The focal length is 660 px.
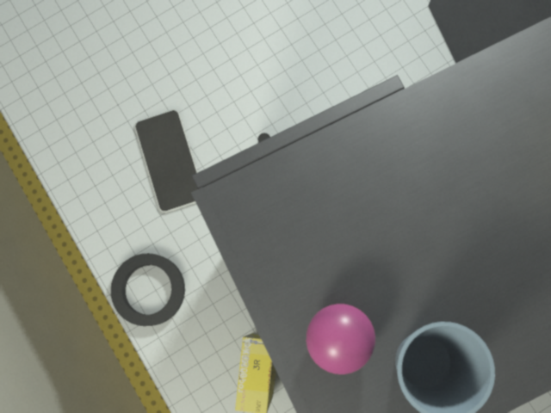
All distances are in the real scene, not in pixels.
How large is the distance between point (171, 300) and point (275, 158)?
47.0 centimetres

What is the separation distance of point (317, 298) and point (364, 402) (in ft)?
0.316

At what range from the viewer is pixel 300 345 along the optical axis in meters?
0.573

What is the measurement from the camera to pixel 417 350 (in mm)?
564

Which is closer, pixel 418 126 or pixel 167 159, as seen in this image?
pixel 418 126

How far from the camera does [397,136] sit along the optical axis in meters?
0.599

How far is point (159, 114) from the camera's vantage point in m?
1.067

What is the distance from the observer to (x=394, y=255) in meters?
0.582

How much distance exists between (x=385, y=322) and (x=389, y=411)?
0.246 feet

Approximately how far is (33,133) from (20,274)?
48.9 cm

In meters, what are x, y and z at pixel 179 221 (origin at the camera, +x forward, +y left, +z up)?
(1.045, 0.152, -0.024)

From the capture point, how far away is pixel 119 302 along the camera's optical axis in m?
1.005

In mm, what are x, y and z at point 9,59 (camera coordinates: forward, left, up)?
(1101, 442, 244)

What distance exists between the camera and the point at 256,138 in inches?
41.77

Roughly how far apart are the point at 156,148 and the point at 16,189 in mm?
893

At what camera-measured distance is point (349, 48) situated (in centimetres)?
107.8

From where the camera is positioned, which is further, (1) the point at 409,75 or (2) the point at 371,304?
(1) the point at 409,75

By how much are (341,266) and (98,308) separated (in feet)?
4.354

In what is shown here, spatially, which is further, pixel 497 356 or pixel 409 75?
pixel 409 75

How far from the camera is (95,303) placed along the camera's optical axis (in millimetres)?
1780

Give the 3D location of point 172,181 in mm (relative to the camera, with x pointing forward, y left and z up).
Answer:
(1047, 163, 39)
